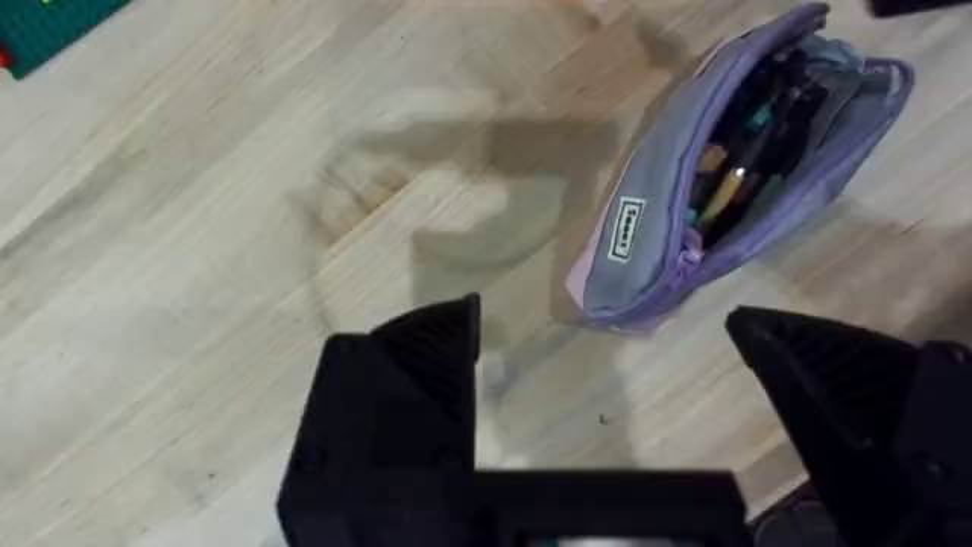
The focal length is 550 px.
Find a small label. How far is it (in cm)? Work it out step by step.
Position in the image: (632, 204)
Endpoints: (618, 260), (633, 198)
Span in the image = √((633 − 618)² + (260 − 198)²) = 64 px
Actual span ≈ 3.8 cm
Depth = focal length × actual span / span in the image = 550 × 3.8 / 64 = 32.7 cm
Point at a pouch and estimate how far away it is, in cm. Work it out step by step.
Position in the image: (646, 263)
Endpoints: (582, 309), (853, 49)
Span in the image = √((853 − 582)² + (309 − 49)²) = 376 px
Actual span ≈ 22.4 cm
Depth = focal length × actual span / span in the image = 550 × 22.4 / 376 = 32.8 cm
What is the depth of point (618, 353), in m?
0.405
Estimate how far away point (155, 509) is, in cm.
41.2
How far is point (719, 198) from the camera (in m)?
0.356
